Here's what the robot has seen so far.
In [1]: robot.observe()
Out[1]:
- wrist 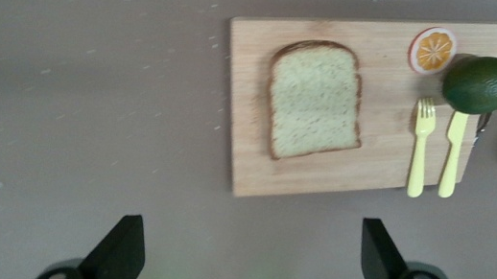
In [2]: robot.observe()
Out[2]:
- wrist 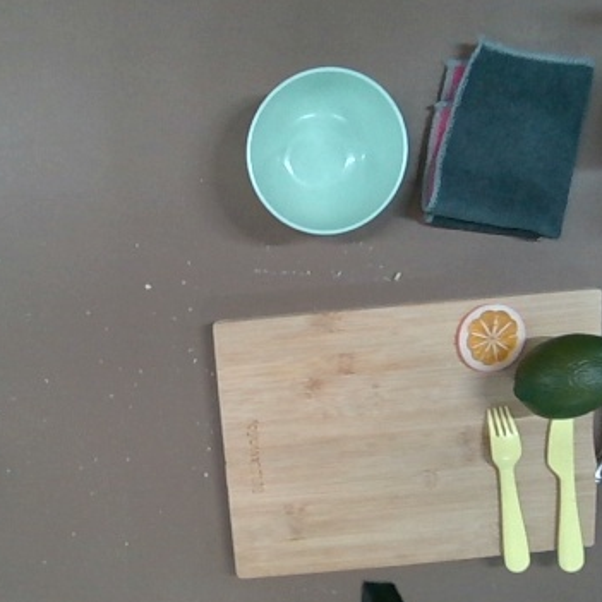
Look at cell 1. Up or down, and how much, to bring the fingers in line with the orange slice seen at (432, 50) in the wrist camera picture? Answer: Up by 7.6 centimeters.
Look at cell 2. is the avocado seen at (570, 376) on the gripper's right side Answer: Yes.
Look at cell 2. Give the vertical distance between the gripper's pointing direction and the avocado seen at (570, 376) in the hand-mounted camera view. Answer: Up by 0.4 centimeters.
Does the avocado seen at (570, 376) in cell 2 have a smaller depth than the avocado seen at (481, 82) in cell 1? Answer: No.
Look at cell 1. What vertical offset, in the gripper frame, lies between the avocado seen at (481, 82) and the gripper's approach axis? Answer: Up by 4.2 centimeters.
